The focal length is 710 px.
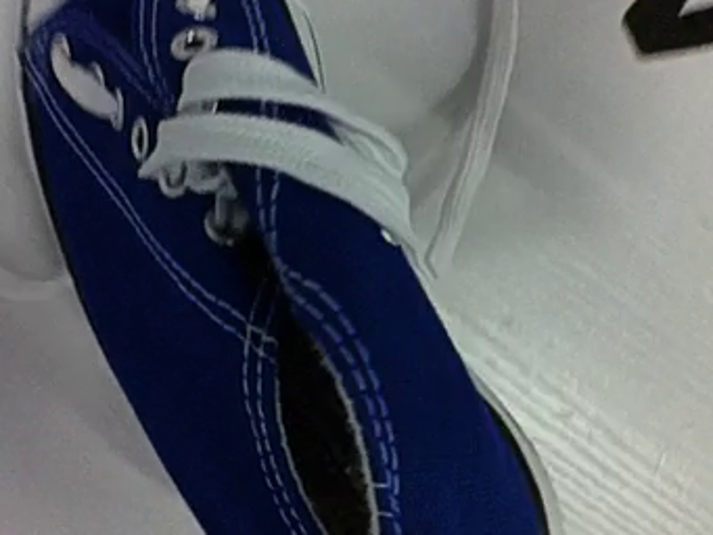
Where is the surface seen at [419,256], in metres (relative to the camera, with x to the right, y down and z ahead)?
(0.021, -0.004, 0.236)

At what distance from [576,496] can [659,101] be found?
0.152 metres

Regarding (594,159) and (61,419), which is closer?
(61,419)

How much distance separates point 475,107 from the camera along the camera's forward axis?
0.241 metres

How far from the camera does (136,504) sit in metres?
0.220

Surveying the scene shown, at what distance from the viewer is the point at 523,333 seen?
24.0 centimetres

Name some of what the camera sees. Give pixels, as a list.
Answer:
- shoe [272, 341]

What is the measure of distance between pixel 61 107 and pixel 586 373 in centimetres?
19.7

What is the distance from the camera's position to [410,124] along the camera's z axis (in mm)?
238

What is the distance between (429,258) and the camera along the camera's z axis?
23.6 centimetres

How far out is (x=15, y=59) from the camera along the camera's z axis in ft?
0.721

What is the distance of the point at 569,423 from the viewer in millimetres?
241

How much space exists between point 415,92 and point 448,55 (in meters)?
0.019

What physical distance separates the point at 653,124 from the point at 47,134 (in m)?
0.216

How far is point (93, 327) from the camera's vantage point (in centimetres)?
21.0

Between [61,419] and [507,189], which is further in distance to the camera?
[507,189]

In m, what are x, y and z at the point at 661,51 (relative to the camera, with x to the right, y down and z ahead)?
(0.079, -0.056, 0.168)
